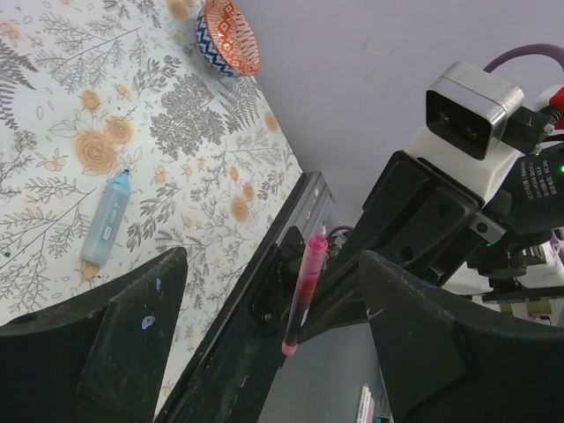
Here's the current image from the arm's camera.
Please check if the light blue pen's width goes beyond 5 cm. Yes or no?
no
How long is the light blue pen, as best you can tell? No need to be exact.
Estimated 10 cm.
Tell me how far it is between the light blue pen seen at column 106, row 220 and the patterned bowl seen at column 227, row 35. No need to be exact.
Approximately 37 cm.
